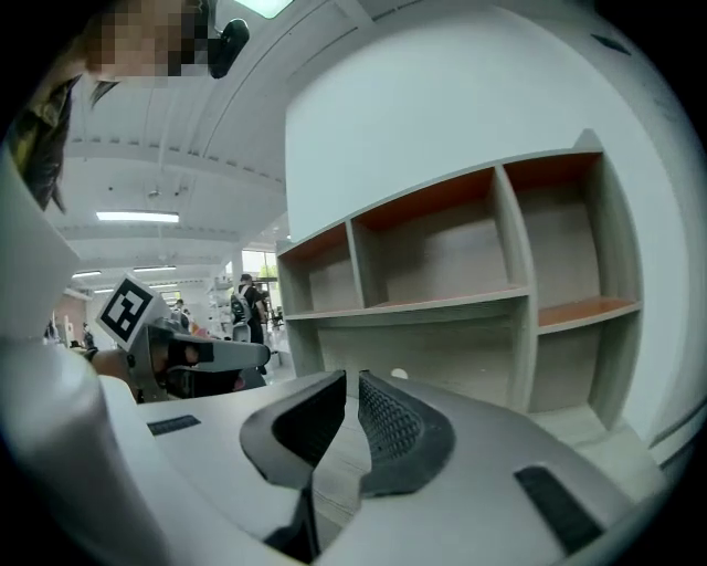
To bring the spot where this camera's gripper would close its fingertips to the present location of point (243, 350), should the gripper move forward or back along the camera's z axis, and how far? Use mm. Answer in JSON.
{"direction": "forward", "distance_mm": 47}

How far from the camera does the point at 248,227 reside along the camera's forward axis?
2978 millimetres

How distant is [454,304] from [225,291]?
179.08 inches

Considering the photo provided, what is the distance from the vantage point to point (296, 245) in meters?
0.475

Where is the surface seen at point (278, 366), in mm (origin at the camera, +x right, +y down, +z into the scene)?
(-1366, 1442, 2738)

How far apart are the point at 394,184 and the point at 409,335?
1.403 feet

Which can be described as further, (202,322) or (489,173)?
(202,322)

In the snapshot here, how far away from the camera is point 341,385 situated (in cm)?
9.6

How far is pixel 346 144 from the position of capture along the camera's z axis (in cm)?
50.3

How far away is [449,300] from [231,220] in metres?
3.615

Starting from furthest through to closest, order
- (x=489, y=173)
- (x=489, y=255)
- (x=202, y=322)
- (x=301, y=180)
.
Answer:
(x=202, y=322) → (x=301, y=180) → (x=489, y=255) → (x=489, y=173)

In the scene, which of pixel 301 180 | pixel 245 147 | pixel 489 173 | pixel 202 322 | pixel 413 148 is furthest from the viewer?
pixel 202 322

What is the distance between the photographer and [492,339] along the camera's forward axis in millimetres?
315

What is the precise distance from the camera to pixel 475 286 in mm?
336

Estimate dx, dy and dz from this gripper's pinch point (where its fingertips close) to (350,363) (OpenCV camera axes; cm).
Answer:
(-0.3, 21.1, 44.6)

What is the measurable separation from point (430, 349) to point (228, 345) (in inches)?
17.08

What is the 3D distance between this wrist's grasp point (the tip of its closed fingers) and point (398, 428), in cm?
5.2

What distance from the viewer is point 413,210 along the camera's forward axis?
35.5cm

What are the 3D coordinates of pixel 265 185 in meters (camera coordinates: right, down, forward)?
(-1.238, -1.441, 1.974)

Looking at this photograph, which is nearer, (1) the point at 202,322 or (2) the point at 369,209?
(2) the point at 369,209

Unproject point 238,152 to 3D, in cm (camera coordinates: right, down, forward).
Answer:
(-134.3, -157.5, 138.5)

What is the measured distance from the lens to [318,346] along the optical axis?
62.0 centimetres

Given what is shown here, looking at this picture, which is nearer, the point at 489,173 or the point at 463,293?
the point at 489,173

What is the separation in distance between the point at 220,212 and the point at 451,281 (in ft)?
11.121

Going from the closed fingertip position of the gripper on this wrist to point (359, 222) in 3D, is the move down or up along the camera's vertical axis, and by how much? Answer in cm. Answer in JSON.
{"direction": "up", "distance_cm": 20.8}

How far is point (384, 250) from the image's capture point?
1.510 ft

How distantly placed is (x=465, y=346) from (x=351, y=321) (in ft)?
1.085
